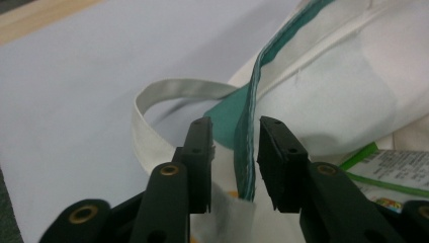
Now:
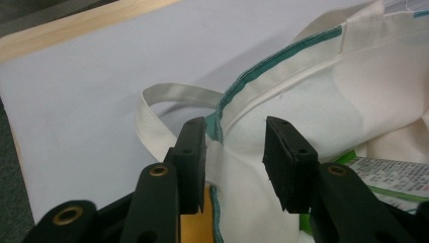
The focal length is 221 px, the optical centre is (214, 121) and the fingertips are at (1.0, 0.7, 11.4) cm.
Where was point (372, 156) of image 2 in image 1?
[400, 147]
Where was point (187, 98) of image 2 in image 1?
[185, 93]
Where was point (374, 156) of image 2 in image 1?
[403, 147]
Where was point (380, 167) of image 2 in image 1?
[407, 161]
